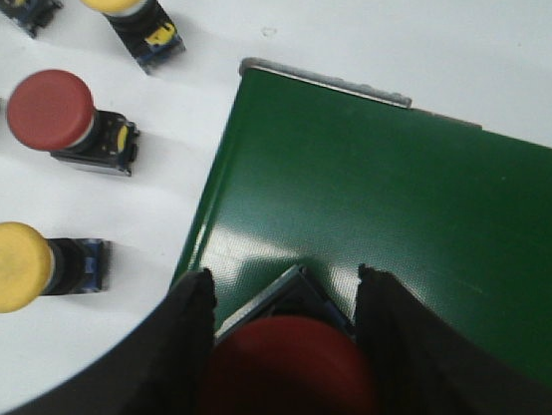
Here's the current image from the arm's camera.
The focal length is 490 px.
**how much behind the spot at pixel (147, 367) is the spot at pixel (14, 269)
Tell me briefly.**
About 12.8 cm.

**If you measured from the camera, how much farther would the spot at pixel (325, 25) be than the spot at pixel (528, 291)? Tell me briefly.**
Roughly 9.3 cm farther from the camera.

**What's the range from the camera to the spot at pixel (412, 333)? Answer in a sentence.**
It's 9.1 cm away.

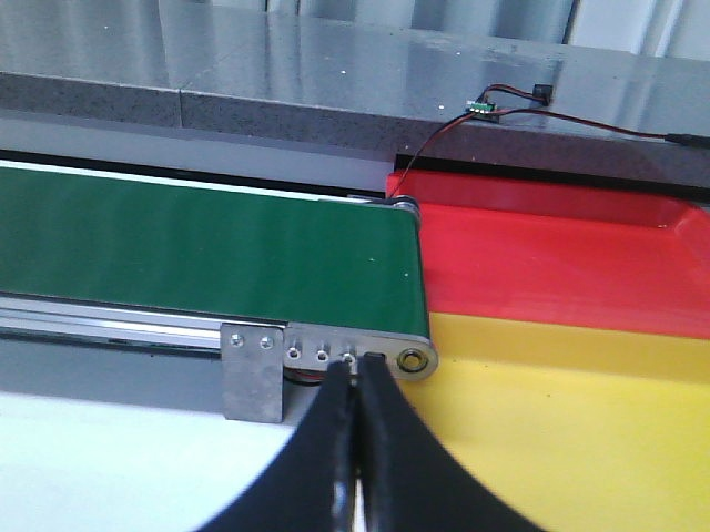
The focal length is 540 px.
**how much behind the spot at pixel (301, 478) is the spot at pixel (430, 409)
Tell me briefly.**
About 26.4 cm.

**If you measured from the camera, how much farther would the spot at pixel (372, 149) be than the spot at pixel (70, 425)? Tell me briefly.**
Roughly 25.3 cm farther from the camera.

**What's the range from the camera to the spot at pixel (634, 30)? Answer in a sentence.**
It's 102.1 cm away.

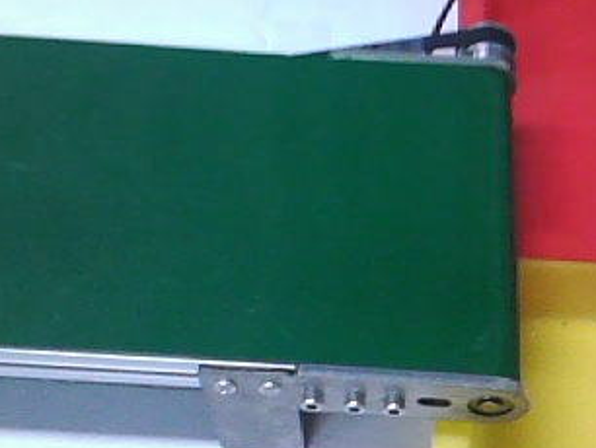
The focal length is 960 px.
**how much behind the spot at pixel (332, 353) is the spot at pixel (579, 423)
Tell me briefly.**
About 5.1 cm.

**If you measured from the camera, how much farther would the spot at pixel (55, 55) be than the spot at pixel (168, 308)? Tell me briefly.**
Roughly 7.5 cm farther from the camera.

**What's the range from the camera to the spot at pixel (452, 80)? Answer in a sentence.**
It's 40.0 cm away.

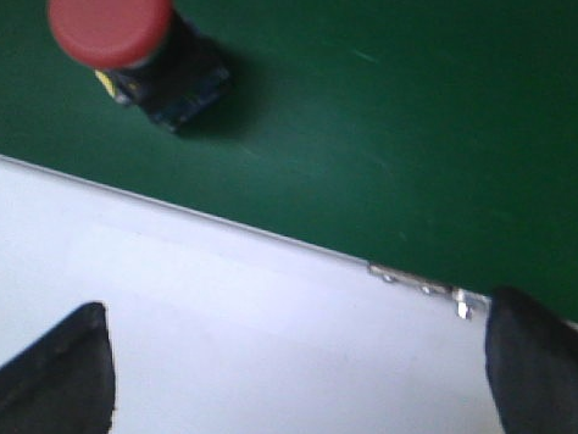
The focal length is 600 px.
**how much behind the spot at pixel (422, 204) is the spot at pixel (255, 372)
Tell me briefly.**
About 7.1 cm.

**If you measured from the camera, how much farther would the spot at pixel (192, 423) be than the spot at pixel (538, 226)? Tell me briefly.**
Roughly 7.8 cm farther from the camera.

**What's the range from the camera to the spot at pixel (393, 185)? Answer in a sentence.**
It's 23.6 cm away.

